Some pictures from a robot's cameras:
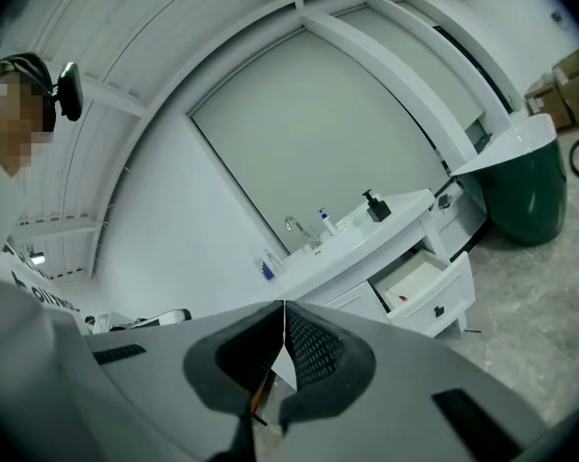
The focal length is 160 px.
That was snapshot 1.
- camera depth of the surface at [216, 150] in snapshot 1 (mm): 1216
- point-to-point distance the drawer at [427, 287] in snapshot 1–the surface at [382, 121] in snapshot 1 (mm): 1234
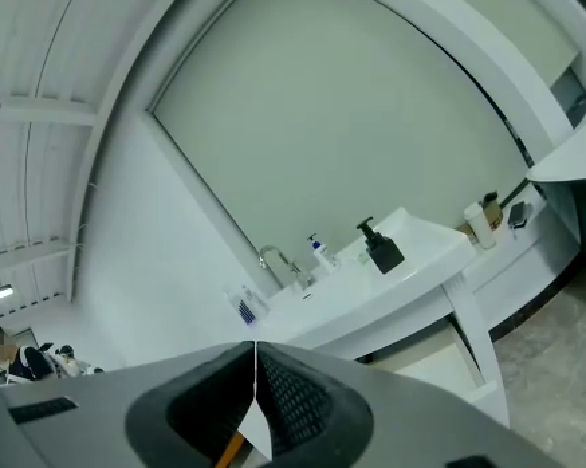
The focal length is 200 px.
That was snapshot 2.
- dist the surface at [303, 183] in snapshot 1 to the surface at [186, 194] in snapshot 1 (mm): 963
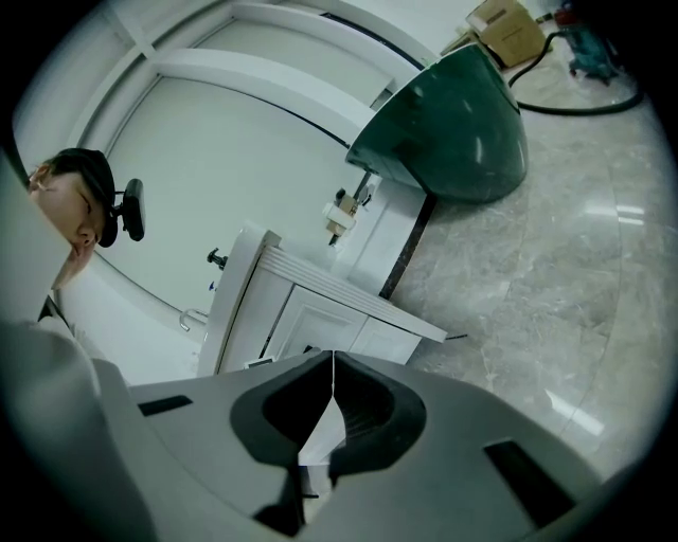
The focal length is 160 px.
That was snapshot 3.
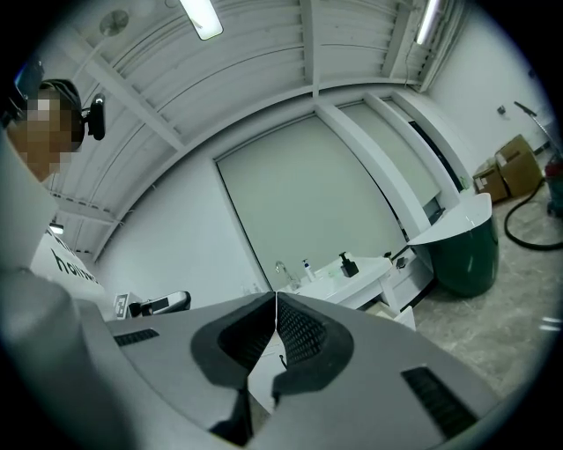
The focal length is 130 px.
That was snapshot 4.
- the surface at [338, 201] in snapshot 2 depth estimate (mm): 1019
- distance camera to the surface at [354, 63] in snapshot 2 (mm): 850
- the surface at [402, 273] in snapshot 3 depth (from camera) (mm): 978
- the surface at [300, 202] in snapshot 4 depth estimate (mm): 1314
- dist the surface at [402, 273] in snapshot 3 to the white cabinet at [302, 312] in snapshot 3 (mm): 796
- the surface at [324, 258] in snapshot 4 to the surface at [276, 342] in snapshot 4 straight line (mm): 842
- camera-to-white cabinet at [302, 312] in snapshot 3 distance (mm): 372
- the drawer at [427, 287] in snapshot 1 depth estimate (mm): 327
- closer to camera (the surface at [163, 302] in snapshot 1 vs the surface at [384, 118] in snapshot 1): surface at [384, 118] in snapshot 1
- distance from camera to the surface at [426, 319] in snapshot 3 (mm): 692
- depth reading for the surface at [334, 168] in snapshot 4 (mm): 1345
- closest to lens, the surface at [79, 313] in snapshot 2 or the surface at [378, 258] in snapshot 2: surface at [378, 258] in snapshot 2
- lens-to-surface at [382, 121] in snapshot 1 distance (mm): 963
